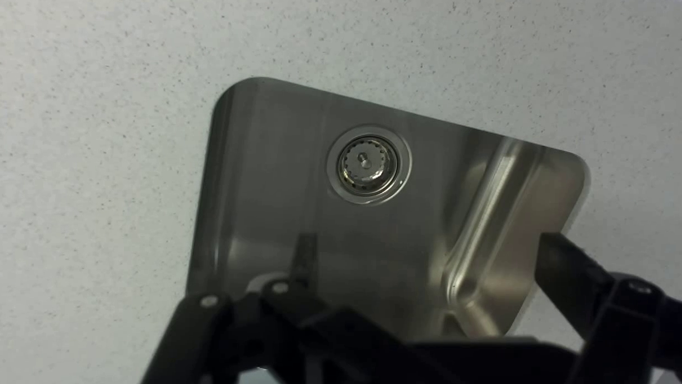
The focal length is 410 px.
Estimate the camera's range to the spot at (111, 372). Use m. Leave out the unit.
0.439
Is the spot at (357, 378) nearer to the camera than the spot at (287, 78), or the other way round?
spot at (357, 378)
Along the viewing direction, how far away is the spot at (419, 33), in m? Leave out the unit.
0.342
